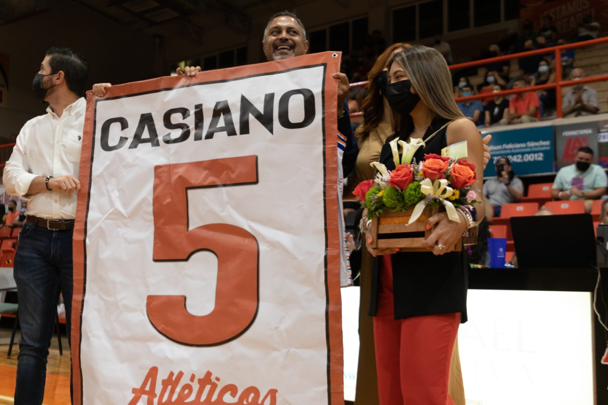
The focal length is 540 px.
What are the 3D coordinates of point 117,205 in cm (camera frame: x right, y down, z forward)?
(-70, 1, 204)

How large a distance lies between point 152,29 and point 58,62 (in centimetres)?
1317

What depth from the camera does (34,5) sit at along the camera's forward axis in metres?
10.2

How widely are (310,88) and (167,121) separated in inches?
22.8

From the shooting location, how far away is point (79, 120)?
224 centimetres

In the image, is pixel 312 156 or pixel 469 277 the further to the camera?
pixel 469 277

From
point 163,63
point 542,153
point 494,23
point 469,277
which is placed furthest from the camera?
point 163,63

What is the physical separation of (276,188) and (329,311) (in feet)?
1.43

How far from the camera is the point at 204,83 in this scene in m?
1.98

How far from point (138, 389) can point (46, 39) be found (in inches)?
525

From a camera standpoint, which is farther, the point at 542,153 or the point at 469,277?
the point at 542,153

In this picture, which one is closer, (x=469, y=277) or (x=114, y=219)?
(x=114, y=219)

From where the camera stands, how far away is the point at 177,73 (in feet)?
6.65

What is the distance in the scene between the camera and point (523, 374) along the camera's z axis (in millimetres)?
2520

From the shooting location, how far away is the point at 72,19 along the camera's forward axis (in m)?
13.4

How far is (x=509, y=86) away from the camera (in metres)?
8.20

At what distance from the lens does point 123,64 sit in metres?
14.5

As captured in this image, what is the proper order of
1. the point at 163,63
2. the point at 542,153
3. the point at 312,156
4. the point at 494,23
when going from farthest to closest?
the point at 163,63 > the point at 494,23 > the point at 542,153 > the point at 312,156

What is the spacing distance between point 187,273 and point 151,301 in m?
0.17

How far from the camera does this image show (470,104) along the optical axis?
747cm

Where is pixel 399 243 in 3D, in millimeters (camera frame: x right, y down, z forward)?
(256, 110, 1446)

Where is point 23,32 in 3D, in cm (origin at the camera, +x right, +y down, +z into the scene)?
(-654, -397, 1265)

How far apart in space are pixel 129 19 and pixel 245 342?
45.5ft
